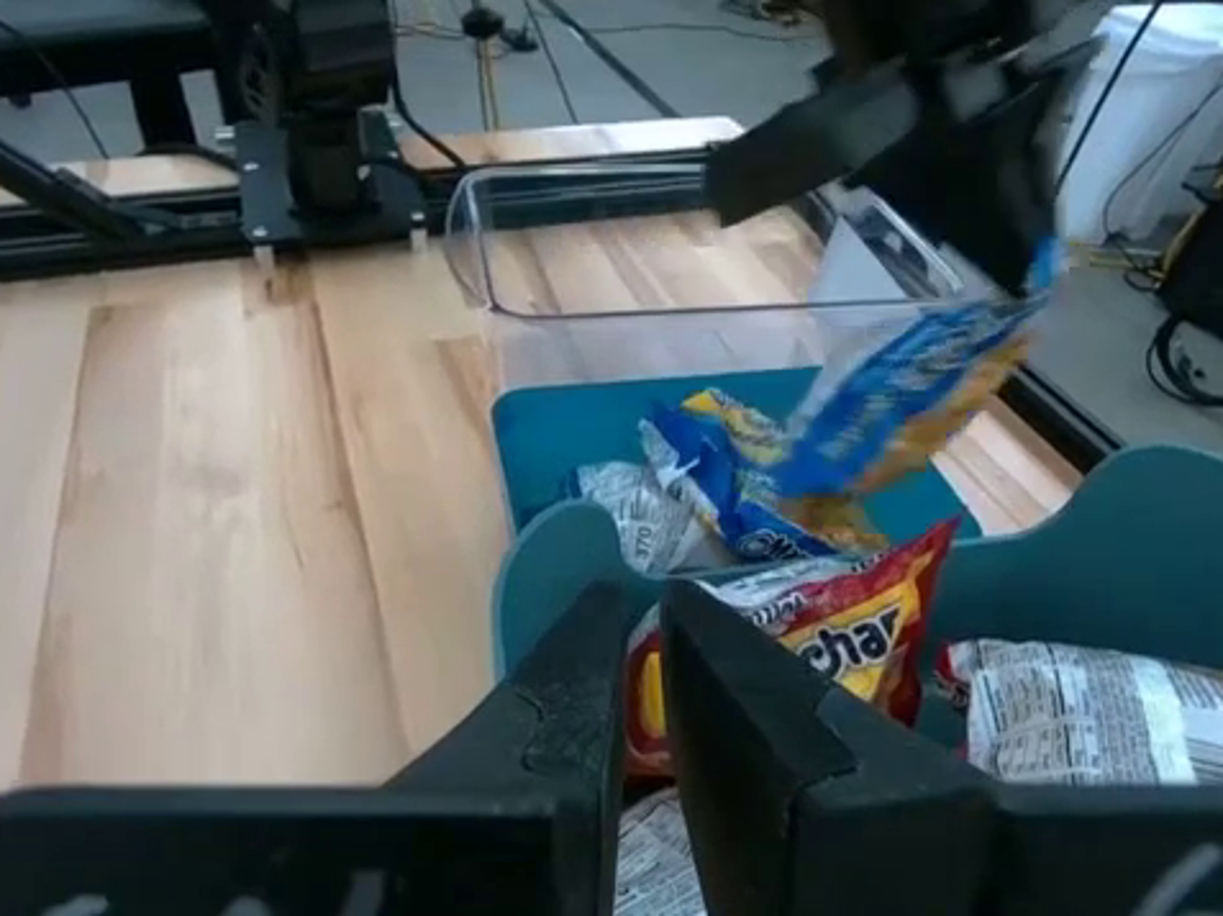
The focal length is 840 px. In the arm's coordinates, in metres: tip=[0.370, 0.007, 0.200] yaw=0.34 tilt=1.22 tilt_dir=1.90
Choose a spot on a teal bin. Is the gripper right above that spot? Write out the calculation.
Teal bin: pixel (1183, 552)
Spot straight below the gripper: below the image
Offset right in the image ~ 0.214 m
Offset up in the image ~ 0.133 m
Image right, in the arm's axes = (cos(yaw), sin(yaw)) = (cos(0.34), sin(0.34)) = (0.943, 0.333)
Image up, in the arm's axes = (-sin(yaw), cos(yaw)) = (-0.333, 0.943)
Move = offset right * image right + offset up * image up = 0.214 * (0.943, 0.333) + 0.133 * (-0.333, 0.943) = (0.158, 0.197) m
New position = tip + move = (0.370, 0.007) + (0.158, 0.197) = (0.528, 0.204) m
Length of the move = sqrt(0.158**2 + 0.197**2) = 0.253 m
Lined up (within 0.02 m)? 0.253 >= 0.02, so no
